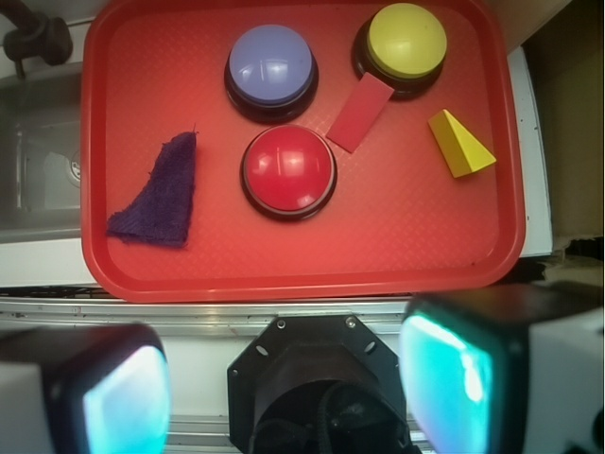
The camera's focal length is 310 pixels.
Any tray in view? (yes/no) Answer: Yes
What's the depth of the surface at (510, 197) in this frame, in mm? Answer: Approx. 283 mm
